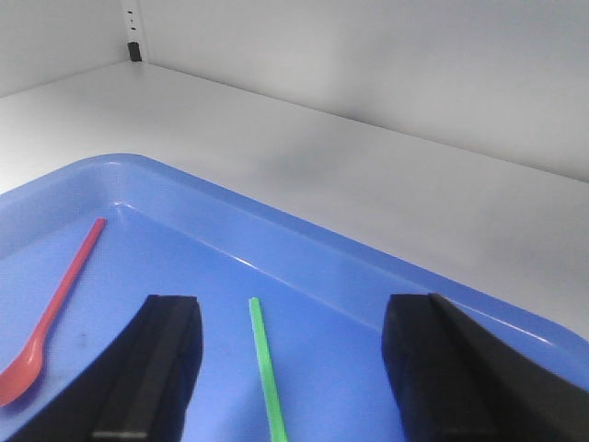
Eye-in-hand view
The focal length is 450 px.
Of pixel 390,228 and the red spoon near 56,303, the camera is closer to the red spoon near 56,303.
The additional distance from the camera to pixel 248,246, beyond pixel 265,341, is 1.8 in.
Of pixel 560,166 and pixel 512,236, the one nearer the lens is pixel 512,236.
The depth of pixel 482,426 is 2.8 in.
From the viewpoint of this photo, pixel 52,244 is 10.9 in away.
